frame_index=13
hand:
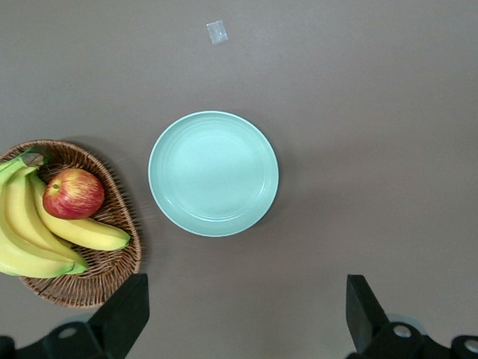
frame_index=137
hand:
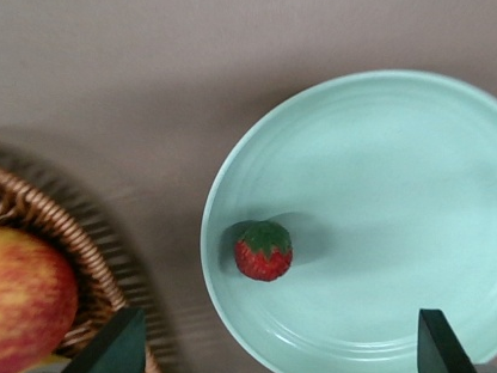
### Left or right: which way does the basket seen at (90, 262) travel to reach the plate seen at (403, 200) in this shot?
Right.

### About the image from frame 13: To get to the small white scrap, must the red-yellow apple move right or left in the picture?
Right.

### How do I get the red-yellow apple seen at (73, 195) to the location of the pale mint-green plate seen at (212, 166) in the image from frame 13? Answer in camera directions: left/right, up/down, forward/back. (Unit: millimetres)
Right by 179 millimeters / up by 37 millimeters / forward by 71 millimeters.

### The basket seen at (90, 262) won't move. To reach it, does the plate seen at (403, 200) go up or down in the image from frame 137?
Down.

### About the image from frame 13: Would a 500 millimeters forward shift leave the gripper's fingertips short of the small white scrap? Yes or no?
No.

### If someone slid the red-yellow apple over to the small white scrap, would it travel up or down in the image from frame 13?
Up.

